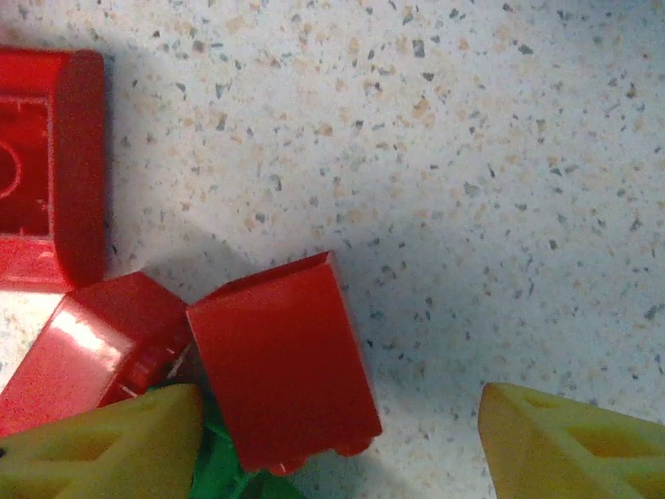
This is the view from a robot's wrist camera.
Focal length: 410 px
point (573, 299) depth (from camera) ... 11.3 centimetres
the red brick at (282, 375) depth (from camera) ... 8.6 centimetres
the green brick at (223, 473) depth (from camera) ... 10.3 centimetres
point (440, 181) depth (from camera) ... 11.1 centimetres
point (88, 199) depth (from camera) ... 10.2 centimetres
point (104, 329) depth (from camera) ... 8.8 centimetres
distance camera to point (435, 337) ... 11.5 centimetres
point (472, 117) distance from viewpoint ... 10.9 centimetres
